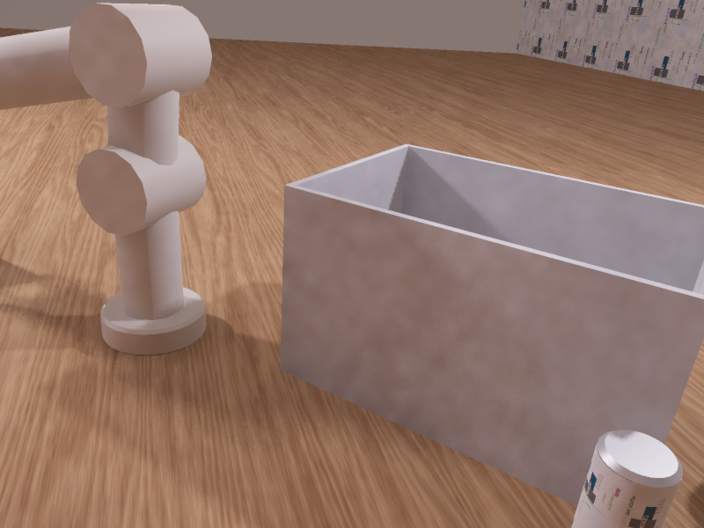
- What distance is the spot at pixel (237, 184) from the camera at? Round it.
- 130 cm.
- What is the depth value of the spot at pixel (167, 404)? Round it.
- 61 cm.
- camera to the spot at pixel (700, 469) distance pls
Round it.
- 58 cm.
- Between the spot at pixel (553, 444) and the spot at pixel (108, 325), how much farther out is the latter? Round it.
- 16 cm.
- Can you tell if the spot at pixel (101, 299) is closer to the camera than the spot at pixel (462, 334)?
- No.
